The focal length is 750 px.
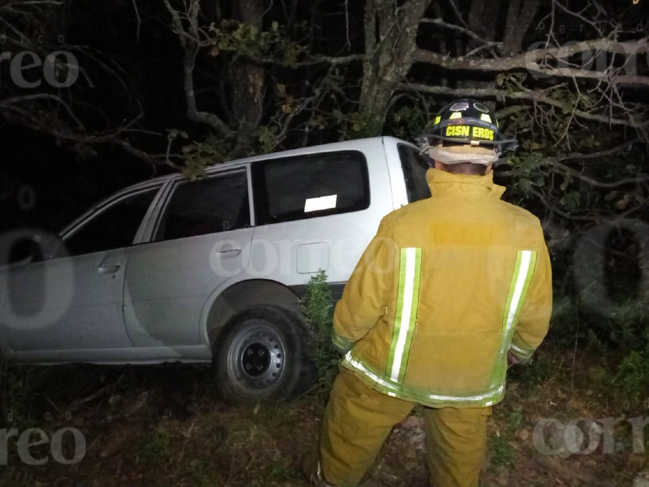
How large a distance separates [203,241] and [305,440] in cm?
140

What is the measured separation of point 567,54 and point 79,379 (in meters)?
4.29

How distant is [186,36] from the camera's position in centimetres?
570

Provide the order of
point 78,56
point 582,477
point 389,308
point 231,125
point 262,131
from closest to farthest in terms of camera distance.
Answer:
point 389,308 → point 582,477 → point 262,131 → point 231,125 → point 78,56

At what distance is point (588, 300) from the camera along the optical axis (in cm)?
571

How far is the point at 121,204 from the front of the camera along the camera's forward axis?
5.23 m

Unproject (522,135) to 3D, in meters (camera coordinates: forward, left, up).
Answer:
(6.06, -1.59, 0.87)

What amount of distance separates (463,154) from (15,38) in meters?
5.62

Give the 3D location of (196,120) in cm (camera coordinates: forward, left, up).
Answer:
(654, 113, 108)

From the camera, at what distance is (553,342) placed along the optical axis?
5500 millimetres

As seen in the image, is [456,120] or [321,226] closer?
[456,120]

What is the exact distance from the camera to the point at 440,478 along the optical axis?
3064 millimetres

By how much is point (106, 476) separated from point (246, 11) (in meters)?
3.95

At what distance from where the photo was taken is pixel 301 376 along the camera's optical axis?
175 inches

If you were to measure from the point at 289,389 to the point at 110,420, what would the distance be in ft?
4.49

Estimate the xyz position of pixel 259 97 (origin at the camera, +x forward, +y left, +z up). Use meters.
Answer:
(6.30, 0.55, 1.24)

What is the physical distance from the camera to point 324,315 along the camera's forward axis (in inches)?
166

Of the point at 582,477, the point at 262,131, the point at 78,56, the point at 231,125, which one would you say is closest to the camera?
the point at 582,477

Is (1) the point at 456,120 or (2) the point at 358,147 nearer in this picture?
(1) the point at 456,120

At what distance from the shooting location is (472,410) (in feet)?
9.45

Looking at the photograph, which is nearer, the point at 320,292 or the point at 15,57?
the point at 320,292

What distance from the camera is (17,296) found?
552cm

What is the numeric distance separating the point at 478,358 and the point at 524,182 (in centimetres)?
293
